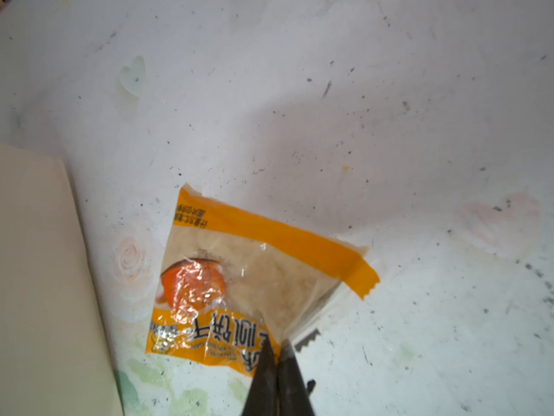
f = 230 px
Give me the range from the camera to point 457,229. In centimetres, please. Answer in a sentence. Point 457,229 lies at roughly 13.2 cm from the camera.
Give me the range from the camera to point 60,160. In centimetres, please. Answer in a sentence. Point 60,160 lies at roughly 24.3 cm from the camera.
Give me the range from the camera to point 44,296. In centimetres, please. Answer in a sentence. Point 44,296 lies at roughly 18.5 cm from the camera.
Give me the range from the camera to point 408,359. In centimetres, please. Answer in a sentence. Point 408,359 lies at roughly 13.9 cm from the camera.
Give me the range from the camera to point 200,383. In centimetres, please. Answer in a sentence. Point 200,383 lies at roughly 19.4 cm from the camera.
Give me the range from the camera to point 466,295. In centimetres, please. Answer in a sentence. Point 466,295 lies at roughly 13.0 cm from the camera.
